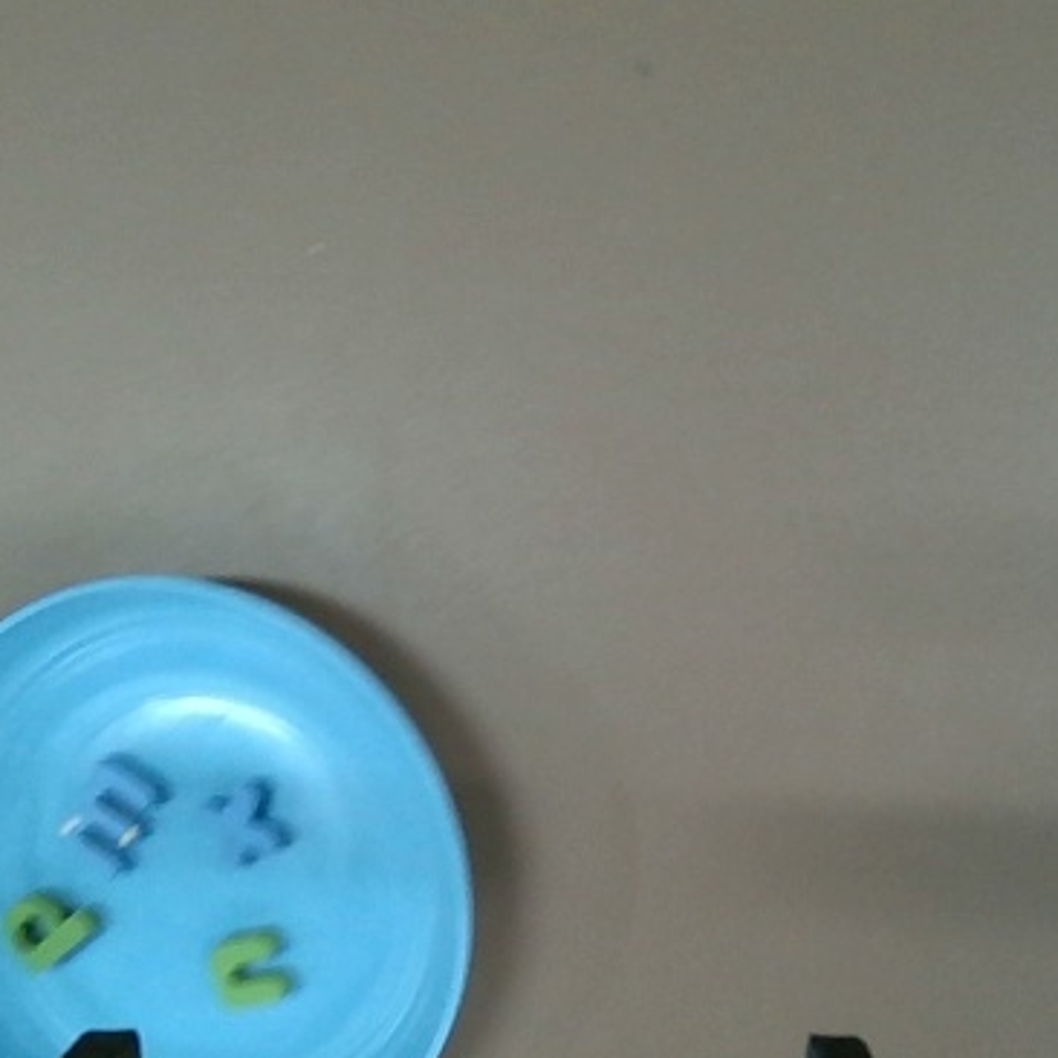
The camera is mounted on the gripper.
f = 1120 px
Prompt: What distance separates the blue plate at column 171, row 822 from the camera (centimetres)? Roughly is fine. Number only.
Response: 37

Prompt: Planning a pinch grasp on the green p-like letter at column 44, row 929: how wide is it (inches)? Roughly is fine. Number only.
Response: 1

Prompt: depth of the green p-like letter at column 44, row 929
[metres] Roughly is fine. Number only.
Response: 0.38

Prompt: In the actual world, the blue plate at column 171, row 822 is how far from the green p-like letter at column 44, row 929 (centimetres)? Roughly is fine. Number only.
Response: 6

